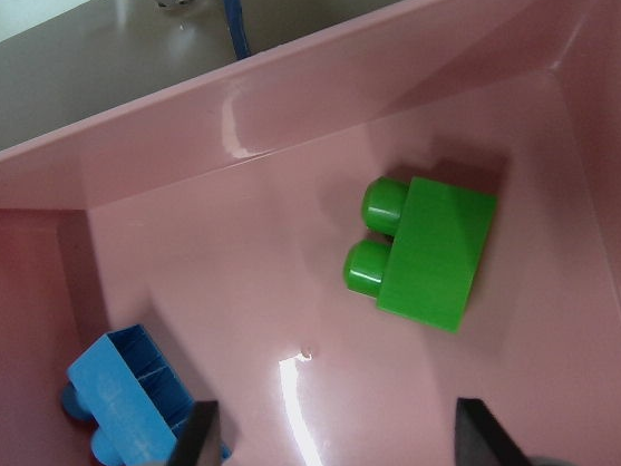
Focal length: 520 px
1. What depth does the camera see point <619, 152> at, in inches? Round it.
8 inches
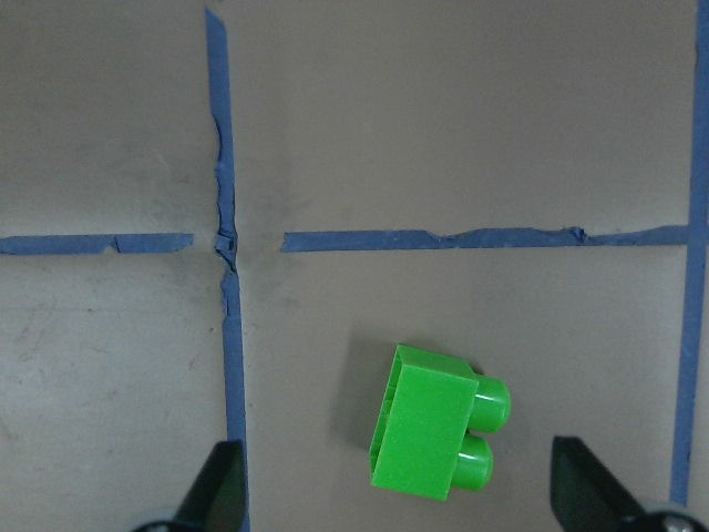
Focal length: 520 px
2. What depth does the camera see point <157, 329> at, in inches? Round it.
11 inches
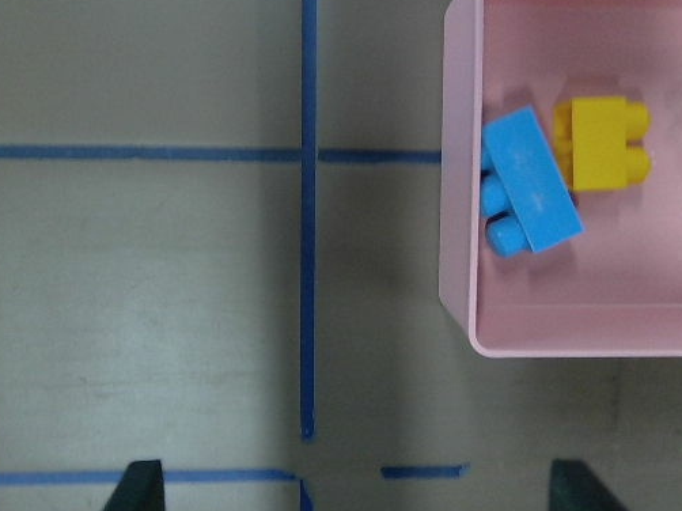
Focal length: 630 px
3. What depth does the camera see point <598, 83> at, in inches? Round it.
18 inches
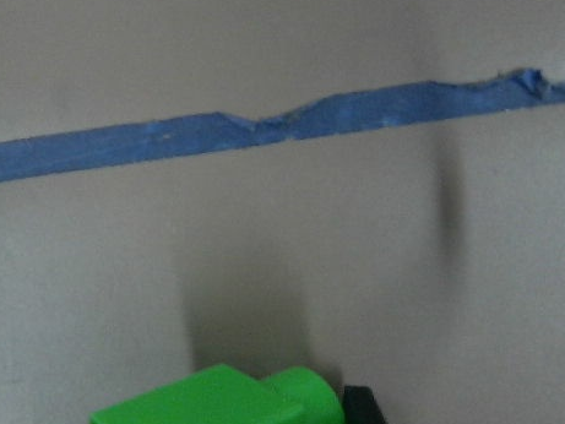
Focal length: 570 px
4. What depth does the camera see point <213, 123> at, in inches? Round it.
6 inches
